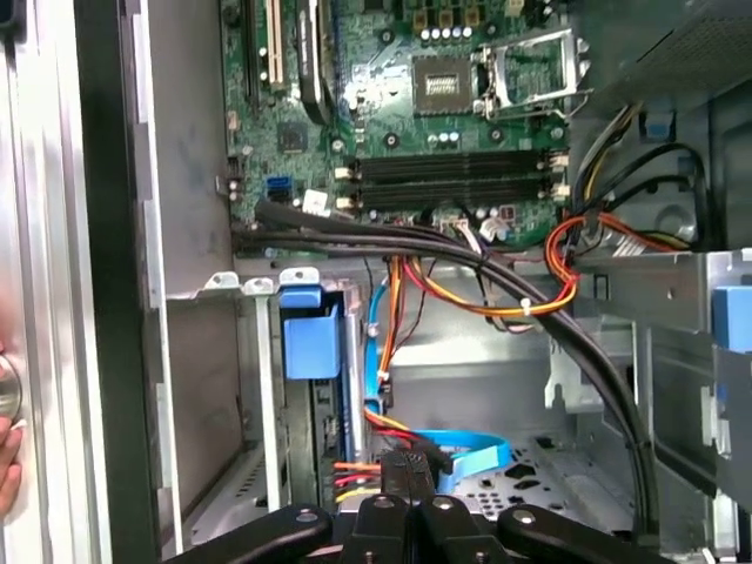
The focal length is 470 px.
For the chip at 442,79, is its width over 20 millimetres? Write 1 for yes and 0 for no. 1
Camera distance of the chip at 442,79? Close to 331 millimetres.
